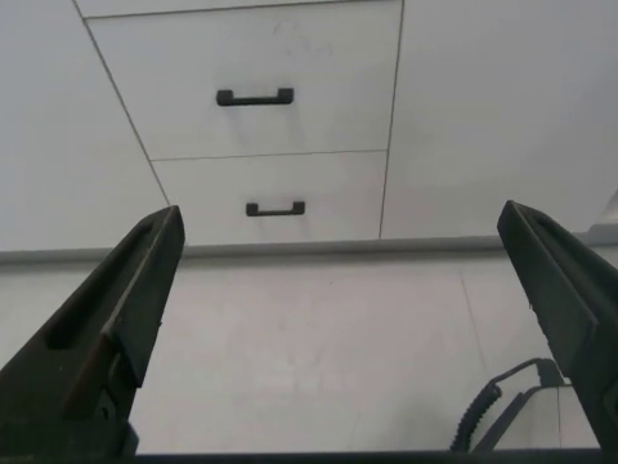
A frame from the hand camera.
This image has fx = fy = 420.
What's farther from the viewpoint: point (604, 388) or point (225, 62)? point (225, 62)
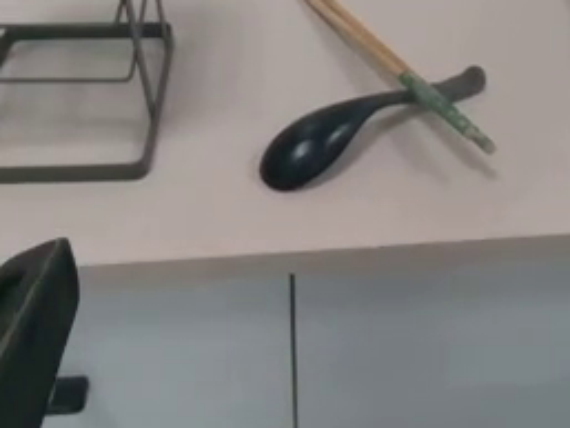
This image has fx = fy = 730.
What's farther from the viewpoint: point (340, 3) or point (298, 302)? point (340, 3)
